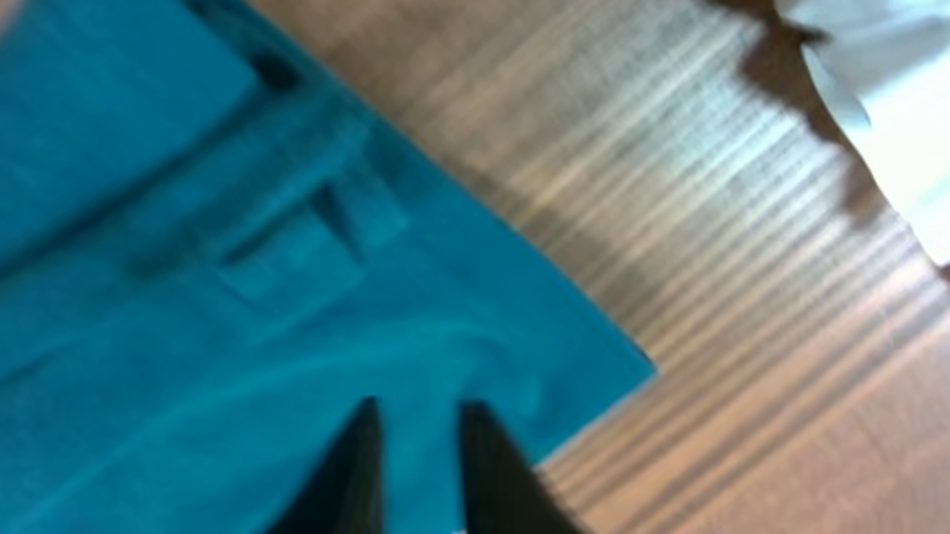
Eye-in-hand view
What's the approach-axis offset to the deep-blue garment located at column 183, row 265 from the fingertips? (Unit: centimetres) A rough figure will do. Return JSON.
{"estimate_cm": 5}
how far left or right do the fingers have to go to be in line with the deep-blue garment
(Unit: centimetres) A rough figure will do. Return JSON. Count right as positive.
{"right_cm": -6}
